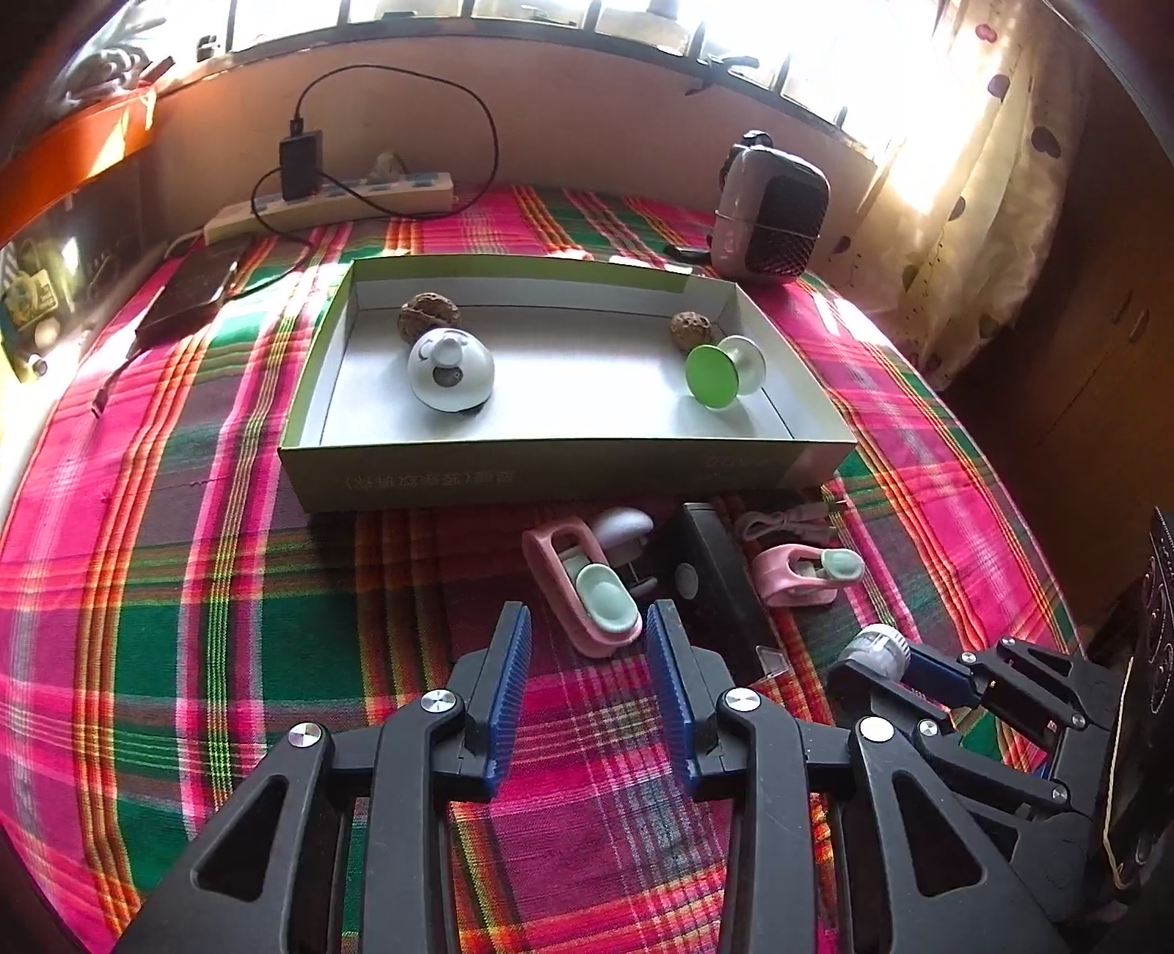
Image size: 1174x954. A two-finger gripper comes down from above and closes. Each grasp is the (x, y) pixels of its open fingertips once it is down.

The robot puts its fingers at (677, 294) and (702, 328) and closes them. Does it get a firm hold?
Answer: No

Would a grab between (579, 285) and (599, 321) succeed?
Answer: Yes

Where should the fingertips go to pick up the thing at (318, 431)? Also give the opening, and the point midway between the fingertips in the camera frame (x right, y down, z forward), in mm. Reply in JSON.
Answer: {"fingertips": [[281, 402], [410, 385]], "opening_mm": 62, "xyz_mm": [-107, -47, 176]}

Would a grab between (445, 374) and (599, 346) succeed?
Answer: No

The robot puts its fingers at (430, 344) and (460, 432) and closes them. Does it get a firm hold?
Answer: Yes

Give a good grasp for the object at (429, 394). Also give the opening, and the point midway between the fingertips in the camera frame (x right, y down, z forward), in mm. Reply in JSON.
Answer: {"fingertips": [[385, 385], [517, 381]], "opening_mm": 61, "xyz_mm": [-62, -53, 194]}

